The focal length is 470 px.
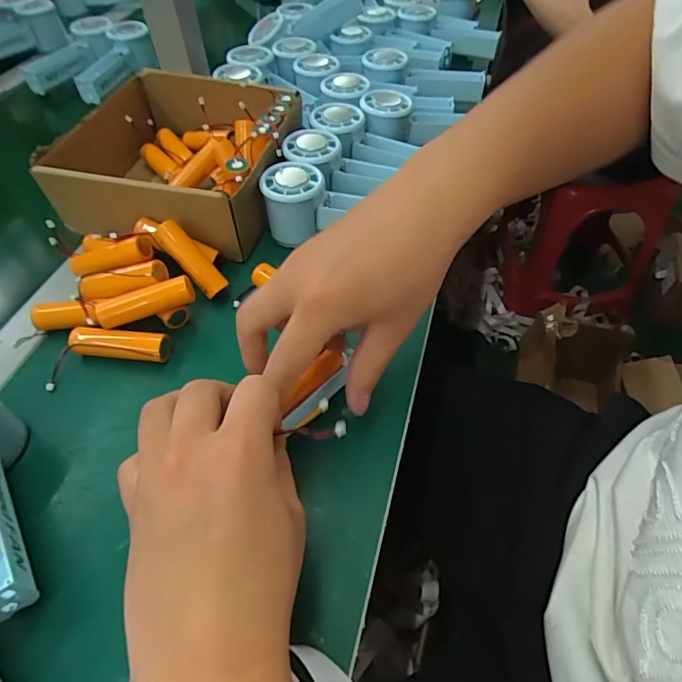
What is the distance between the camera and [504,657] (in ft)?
1.458

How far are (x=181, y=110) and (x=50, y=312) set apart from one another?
290 millimetres

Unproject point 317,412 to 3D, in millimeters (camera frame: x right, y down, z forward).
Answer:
(-14, 41, 273)

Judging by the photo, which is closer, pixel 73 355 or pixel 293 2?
pixel 73 355

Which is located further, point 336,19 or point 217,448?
point 336,19

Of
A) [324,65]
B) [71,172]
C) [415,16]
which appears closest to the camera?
[71,172]

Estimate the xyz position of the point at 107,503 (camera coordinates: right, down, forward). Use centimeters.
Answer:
(-14.9, 10.4, 30.1)

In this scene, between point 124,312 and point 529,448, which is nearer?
point 124,312

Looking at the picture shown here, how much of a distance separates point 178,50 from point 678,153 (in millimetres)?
477

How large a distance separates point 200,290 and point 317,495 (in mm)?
199

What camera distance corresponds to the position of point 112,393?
35.0cm

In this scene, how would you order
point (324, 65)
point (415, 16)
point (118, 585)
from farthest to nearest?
point (415, 16) > point (324, 65) > point (118, 585)

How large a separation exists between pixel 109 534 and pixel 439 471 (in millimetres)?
348

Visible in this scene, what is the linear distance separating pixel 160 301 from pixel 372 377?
0.573 ft

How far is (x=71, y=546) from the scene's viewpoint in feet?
0.931

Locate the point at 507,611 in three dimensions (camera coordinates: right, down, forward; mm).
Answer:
(167, 270, 472)

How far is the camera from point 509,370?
1.347m

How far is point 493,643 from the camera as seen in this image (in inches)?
17.96

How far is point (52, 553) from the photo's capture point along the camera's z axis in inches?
11.03

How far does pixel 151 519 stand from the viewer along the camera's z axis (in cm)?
19.9

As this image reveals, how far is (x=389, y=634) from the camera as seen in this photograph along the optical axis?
0.525 metres

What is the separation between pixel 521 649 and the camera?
1.458 feet

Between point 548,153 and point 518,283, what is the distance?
1.190 m
